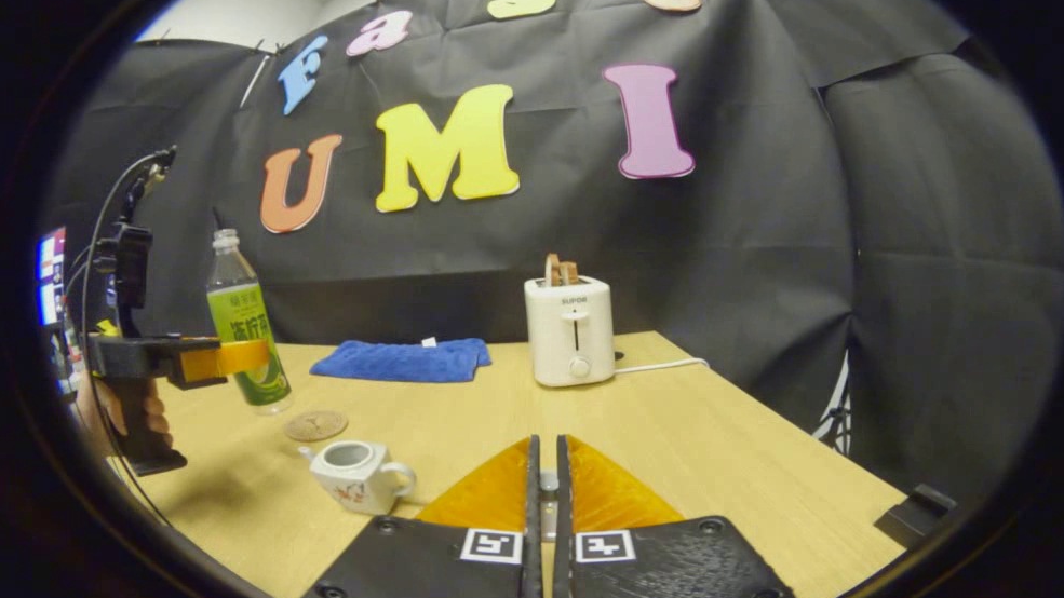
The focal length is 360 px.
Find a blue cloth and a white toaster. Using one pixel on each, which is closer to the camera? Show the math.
Blue cloth: pixel (447, 362), depth ≈ 66.2 cm
White toaster: pixel (567, 308), depth ≈ 50.8 cm
Compare the depths: 50.8 < 66.2
Closer: white toaster
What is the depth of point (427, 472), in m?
0.311
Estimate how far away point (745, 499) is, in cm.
21.9
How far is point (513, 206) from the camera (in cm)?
74.5
